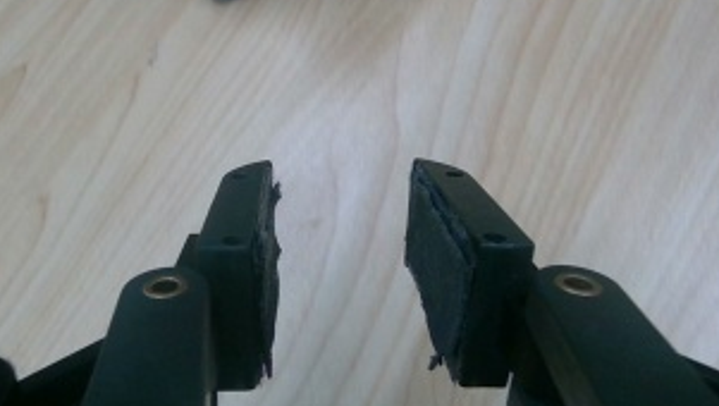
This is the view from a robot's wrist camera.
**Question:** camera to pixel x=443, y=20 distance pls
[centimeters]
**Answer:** 20.5cm

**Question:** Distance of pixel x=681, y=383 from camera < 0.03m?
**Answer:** No

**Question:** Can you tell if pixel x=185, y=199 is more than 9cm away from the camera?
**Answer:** Yes

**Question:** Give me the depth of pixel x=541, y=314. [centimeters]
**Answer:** 7.4cm

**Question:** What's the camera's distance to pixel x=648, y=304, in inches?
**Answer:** 6.1in

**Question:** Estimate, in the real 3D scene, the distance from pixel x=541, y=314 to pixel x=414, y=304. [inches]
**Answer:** 3.5in

